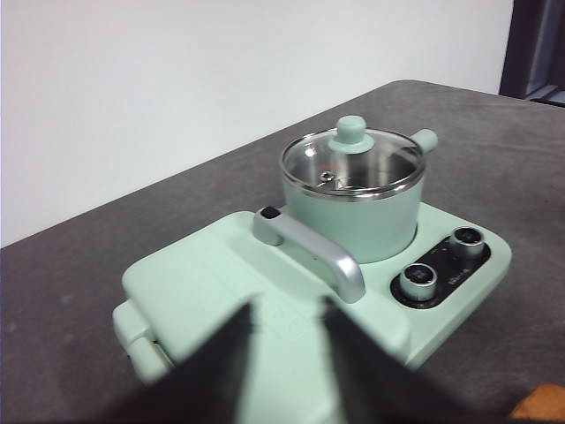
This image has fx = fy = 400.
- If you scanned the image starting at its left edge, which would you reach last, the chrome handle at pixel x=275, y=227 or the knob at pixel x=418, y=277?
- the knob
- Suppose someone exchanges the positions of the knob and the chrome handle; where would the knob sit relative to the chrome handle in the photo, right or left?
- left
- To drag a selection box from the center of the knob to the center of the mint-green small steamer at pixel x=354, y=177 in top-origin pixel coordinates, would the y displacement be positive or negative?
- negative
